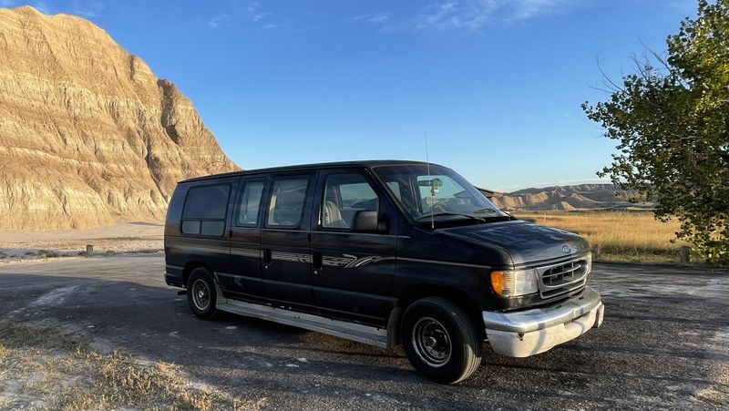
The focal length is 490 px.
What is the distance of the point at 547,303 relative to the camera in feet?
15.0

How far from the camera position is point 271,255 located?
624 centimetres

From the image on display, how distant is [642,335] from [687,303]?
243cm

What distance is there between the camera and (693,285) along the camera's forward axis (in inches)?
373

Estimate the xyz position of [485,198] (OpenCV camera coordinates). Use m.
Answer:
(1.47, -0.09, 6.00)

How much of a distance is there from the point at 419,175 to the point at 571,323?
88.2 inches

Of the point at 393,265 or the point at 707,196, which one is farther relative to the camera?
the point at 707,196

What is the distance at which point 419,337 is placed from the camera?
188 inches

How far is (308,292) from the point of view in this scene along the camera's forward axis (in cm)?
575

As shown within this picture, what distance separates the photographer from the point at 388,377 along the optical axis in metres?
4.79

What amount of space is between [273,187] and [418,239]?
242 centimetres

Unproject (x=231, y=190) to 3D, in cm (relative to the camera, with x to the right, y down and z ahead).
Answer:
(-190, -22, 707)

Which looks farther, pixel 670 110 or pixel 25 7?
pixel 25 7

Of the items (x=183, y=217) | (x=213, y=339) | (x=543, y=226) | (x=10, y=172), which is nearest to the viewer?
(x=543, y=226)

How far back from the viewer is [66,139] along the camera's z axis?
60.0 m

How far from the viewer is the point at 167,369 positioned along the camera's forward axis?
5102 mm

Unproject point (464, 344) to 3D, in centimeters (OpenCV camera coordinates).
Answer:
(88, 122, 436)

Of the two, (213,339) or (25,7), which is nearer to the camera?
(213,339)

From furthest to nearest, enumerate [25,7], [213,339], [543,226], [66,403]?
1. [25,7]
2. [213,339]
3. [543,226]
4. [66,403]

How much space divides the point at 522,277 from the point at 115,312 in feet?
22.7

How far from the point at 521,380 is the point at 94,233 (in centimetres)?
5572

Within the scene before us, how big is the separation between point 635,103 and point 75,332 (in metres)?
8.96

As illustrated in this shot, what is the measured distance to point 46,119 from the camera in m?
59.1
